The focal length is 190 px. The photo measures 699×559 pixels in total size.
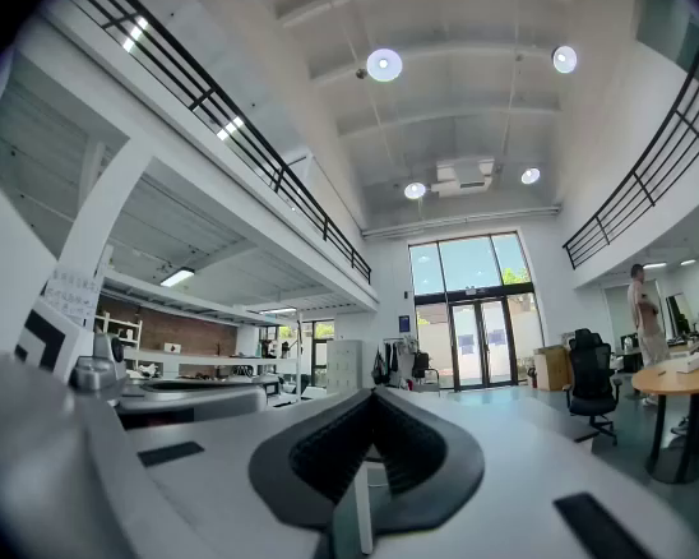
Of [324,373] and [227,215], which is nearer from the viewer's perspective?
[227,215]

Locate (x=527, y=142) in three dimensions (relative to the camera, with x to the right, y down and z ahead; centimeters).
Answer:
(465.5, -388.0, 334.8)

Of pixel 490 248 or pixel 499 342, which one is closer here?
pixel 499 342

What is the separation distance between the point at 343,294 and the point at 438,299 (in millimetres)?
2984

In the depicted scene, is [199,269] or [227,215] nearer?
[227,215]

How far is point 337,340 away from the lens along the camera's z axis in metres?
5.245

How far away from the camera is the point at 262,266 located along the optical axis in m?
3.265

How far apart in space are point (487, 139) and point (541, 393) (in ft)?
20.652

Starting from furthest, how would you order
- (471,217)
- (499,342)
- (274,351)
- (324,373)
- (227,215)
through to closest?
(324,373) → (471,217) → (499,342) → (274,351) → (227,215)

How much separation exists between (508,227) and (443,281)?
9.200 ft

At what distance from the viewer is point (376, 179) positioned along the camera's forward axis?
539.7 centimetres

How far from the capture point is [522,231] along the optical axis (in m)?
4.568

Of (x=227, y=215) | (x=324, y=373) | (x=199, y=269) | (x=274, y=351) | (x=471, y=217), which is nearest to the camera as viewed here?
(x=227, y=215)

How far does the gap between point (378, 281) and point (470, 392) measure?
159.84 inches

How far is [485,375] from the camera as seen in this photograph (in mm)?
4046

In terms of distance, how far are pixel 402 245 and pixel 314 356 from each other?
182.79 inches

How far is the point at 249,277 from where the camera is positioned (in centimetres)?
368.1

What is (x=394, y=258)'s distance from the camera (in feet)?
19.360

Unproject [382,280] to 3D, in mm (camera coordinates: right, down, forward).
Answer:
(986, 16, 5797)

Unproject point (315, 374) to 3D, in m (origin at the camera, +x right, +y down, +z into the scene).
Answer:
(-1.161, 3.101, 5.913)

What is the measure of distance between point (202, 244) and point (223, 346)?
5640 mm

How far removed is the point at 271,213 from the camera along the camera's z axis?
84.26 inches

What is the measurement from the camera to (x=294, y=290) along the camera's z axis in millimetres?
4411
